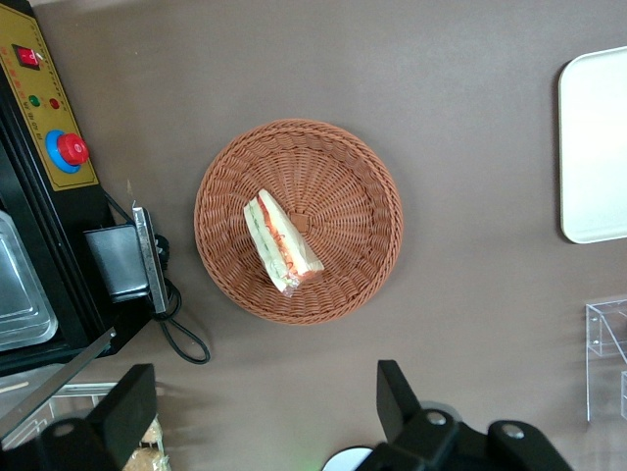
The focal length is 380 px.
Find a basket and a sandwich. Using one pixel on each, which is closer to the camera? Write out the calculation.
Basket: pixel (342, 167), depth ≈ 55.3 cm
Sandwich: pixel (279, 242), depth ≈ 49.9 cm
Comparison: 49.9 < 55.3
Closer to the camera: sandwich
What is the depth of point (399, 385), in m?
0.125
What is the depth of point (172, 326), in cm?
63.9
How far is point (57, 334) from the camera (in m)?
0.520
